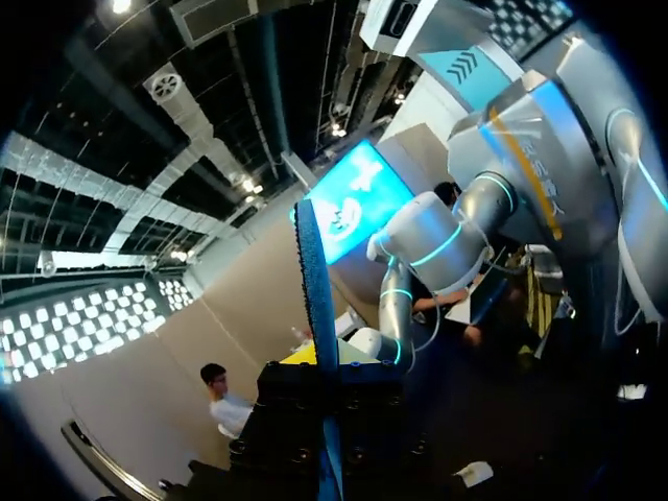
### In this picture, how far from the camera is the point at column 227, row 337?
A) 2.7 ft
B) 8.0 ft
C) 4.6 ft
B) 8.0 ft

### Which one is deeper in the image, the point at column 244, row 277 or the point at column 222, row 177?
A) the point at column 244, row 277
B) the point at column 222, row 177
B) the point at column 222, row 177

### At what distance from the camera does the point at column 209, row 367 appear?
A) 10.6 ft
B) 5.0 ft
B) 5.0 ft

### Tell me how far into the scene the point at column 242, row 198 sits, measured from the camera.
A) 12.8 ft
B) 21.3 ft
B) 21.3 ft

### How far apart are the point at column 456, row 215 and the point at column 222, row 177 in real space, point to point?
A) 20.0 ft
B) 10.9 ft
A) 20.0 ft

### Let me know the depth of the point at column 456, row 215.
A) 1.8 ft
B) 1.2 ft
B) 1.2 ft

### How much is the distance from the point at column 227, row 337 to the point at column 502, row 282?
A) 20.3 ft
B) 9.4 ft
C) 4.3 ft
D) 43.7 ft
B) 9.4 ft

